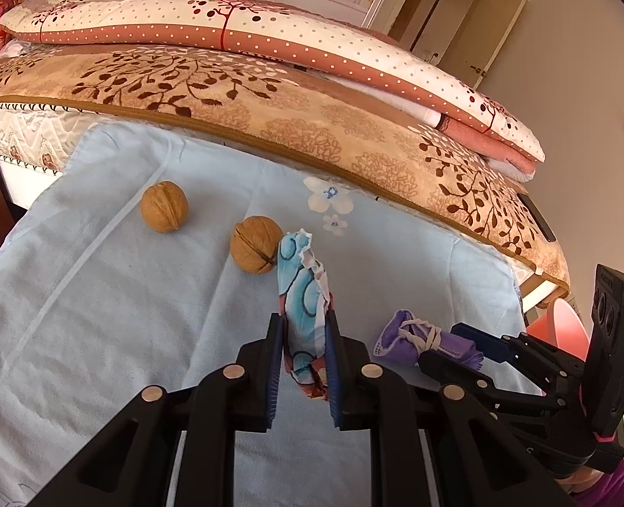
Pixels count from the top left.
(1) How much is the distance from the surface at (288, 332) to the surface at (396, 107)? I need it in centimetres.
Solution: 56.5
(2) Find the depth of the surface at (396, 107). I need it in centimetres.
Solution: 51.1
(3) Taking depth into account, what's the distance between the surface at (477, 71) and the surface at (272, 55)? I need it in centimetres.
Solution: 249.6
